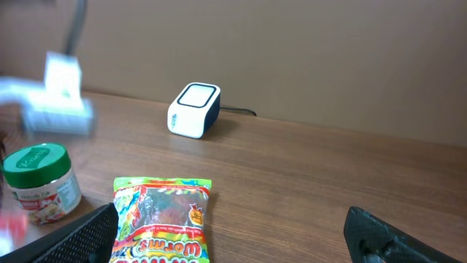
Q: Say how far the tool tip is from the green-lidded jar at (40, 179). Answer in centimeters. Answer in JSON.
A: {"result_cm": 28.5}
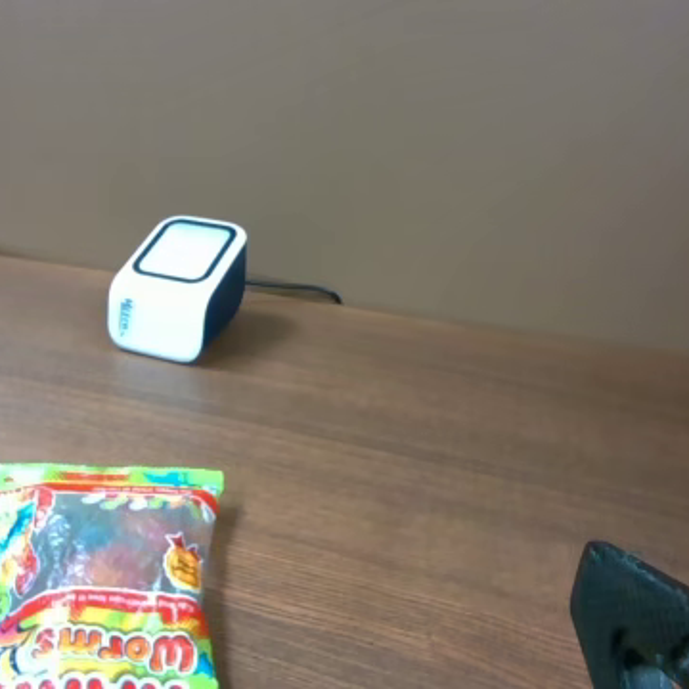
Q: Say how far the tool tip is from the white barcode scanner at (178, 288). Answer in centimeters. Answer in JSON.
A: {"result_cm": 41.9}
